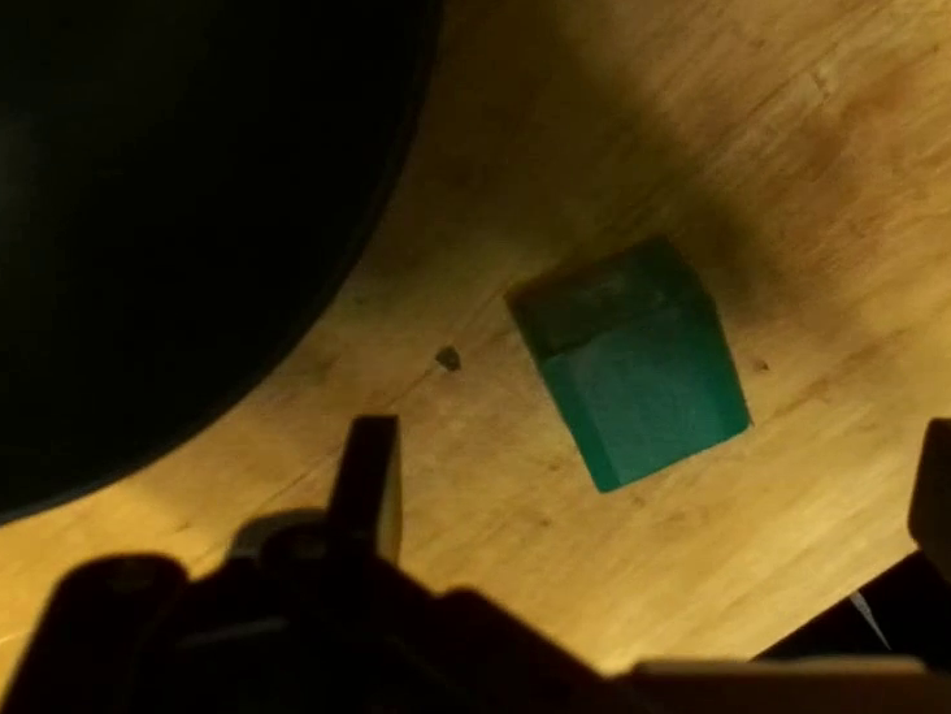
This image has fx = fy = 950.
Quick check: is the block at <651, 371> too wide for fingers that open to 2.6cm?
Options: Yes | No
Yes
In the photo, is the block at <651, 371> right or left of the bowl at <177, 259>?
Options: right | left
right
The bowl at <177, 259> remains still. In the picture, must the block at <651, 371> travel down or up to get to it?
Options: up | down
up
